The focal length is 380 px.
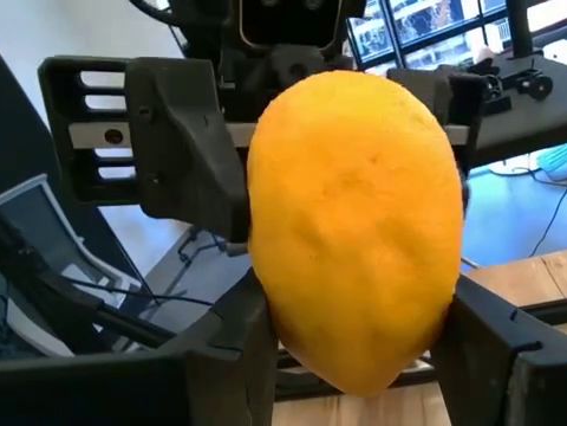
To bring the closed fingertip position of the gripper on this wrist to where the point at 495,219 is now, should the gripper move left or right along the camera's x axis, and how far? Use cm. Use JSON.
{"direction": "right", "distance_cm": 119.1}

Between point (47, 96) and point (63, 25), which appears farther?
point (63, 25)

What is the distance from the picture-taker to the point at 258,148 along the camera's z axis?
8.7cm

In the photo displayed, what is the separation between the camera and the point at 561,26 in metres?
1.903

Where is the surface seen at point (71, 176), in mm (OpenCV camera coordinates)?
(-80, -14, 155)

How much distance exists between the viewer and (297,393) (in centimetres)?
49.0

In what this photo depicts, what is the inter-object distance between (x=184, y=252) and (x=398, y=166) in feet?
10.977

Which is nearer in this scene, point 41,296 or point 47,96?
point 47,96

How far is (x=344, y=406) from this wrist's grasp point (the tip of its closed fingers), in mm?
410

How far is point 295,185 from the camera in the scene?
79 millimetres

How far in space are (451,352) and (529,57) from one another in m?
1.067

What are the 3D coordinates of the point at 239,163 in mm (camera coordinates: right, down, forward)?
(-11, -13, 102)

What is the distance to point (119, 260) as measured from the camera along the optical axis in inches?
88.86

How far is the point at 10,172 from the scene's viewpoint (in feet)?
6.684

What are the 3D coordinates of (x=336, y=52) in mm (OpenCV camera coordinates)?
(25, -75, 176)

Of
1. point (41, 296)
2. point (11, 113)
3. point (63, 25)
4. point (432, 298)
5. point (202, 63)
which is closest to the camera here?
point (432, 298)

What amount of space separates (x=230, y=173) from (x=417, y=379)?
1.397 ft

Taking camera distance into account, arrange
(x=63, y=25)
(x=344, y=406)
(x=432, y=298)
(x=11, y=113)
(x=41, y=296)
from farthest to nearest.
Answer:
(x=63, y=25)
(x=11, y=113)
(x=41, y=296)
(x=344, y=406)
(x=432, y=298)

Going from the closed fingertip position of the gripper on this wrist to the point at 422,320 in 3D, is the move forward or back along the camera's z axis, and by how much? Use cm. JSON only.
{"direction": "back", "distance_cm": 2.8}

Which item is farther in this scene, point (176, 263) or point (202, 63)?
point (176, 263)

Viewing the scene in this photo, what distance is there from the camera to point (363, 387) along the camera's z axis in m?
0.087

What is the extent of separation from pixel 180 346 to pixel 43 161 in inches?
99.47

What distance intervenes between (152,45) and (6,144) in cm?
149.2

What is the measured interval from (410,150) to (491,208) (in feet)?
7.945

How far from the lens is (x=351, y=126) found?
7.8 cm

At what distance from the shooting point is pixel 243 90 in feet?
0.529

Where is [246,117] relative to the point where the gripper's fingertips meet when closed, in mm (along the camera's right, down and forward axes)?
(-38, -59, 57)
